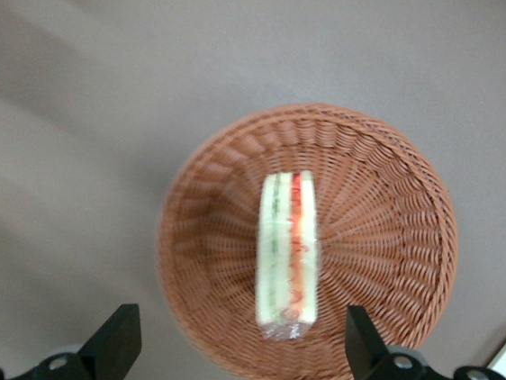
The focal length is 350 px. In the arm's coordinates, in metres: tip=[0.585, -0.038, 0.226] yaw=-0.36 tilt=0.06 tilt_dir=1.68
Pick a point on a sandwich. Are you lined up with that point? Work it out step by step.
Sandwich: at (287, 253)
Going straight down, the gripper lands at: (261, 238)
Error right in the image ≈ 0.023 m
Error up in the image ≈ -0.010 m
Image right, in the arm's axes = (cos(yaw), sin(yaw)) = (cos(-0.36), sin(-0.36)) = (0.936, -0.352)
Image up, in the arm's axes = (-sin(yaw), cos(yaw)) = (0.352, 0.936)
Move = error right × image right + error up × image up = 0.023 × (0.936, -0.352) + (-0.010) × (0.352, 0.936) = (0.018, -0.017) m
New position = tip + move = (0.585, -0.038) + (0.018, -0.017) = (0.603, -0.055) m
Distance to move = √(0.018² + (-0.017)²) = 0.025 m
Lined up (within 0.02 m)? 0.025 ≥ 0.02, so no
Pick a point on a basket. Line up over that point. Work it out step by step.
Basket: at (385, 230)
Going straight down, the gripper lands at: (261, 238)
Error right in the image ≈ 0.130 m
Error up in the image ≈ -0.008 m (measured parallel to the ground, though from here the point appears above the landing spot)
Image right, in the arm's axes = (cos(yaw), sin(yaw)) = (cos(-0.36), sin(-0.36)) = (0.936, -0.352)
Image up, in the arm's axes = (-sin(yaw), cos(yaw)) = (0.352, 0.936)
Move = error right × image right + error up × image up = 0.130 × (0.936, -0.352) + (-0.008) × (0.352, 0.936) = (0.119, -0.053) m
New position = tip + move = (0.585, -0.038) + (0.119, -0.053) = (0.704, -0.091) m
Distance to move = √(0.119² + (-0.053)²) = 0.130 m
Lined up before moving (within 0.02 m)? 0.130 ≥ 0.02, so no
